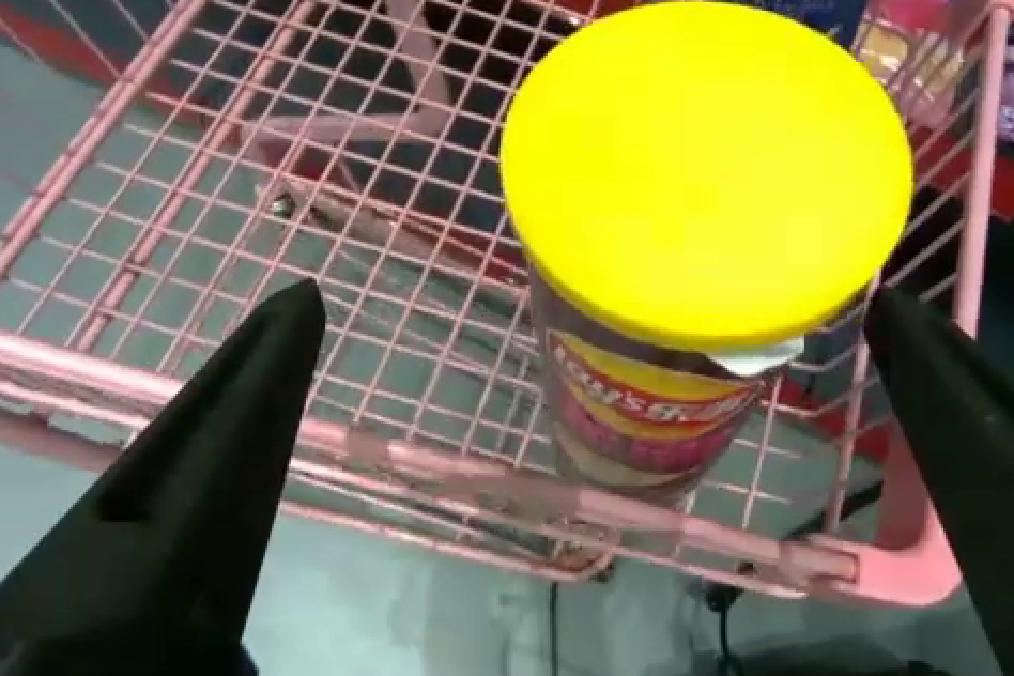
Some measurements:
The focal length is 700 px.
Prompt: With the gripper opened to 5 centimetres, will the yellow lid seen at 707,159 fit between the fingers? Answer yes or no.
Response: No

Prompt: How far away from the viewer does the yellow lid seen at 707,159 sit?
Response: 11.9 centimetres

